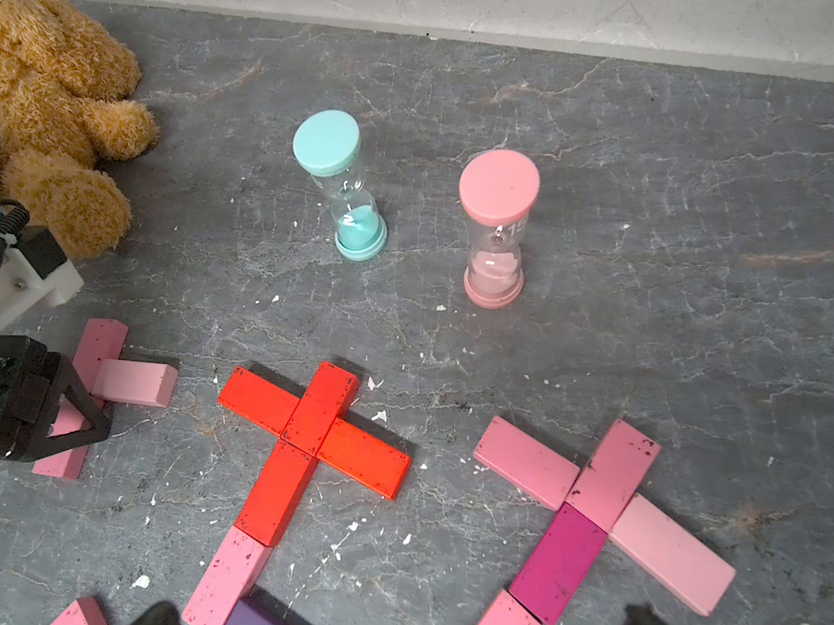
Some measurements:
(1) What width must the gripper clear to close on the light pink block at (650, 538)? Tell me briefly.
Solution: Just about 30 mm.
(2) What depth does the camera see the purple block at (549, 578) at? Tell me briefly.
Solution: Approximately 253 mm.
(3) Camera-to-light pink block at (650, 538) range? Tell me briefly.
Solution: Approximately 251 mm.
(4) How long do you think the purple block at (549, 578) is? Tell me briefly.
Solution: 60 mm.
